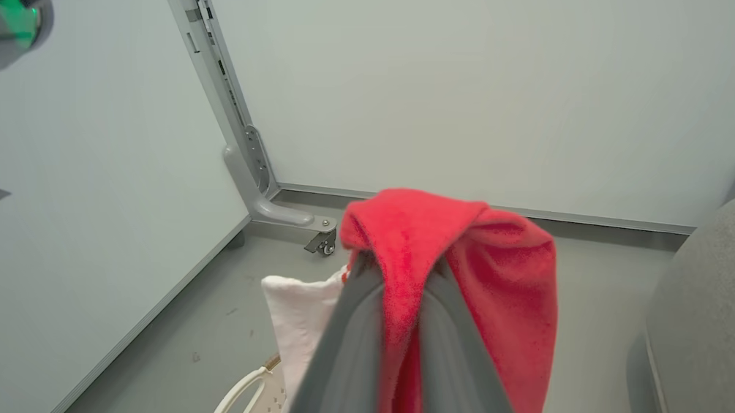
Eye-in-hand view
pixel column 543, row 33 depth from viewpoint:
51.2 cm
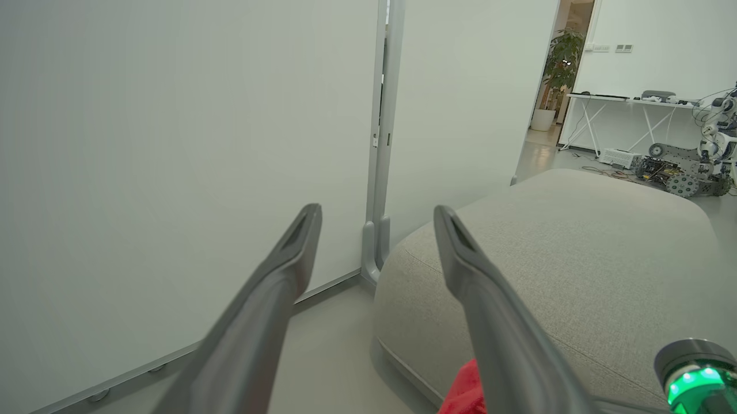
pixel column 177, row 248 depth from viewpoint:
50.7 cm
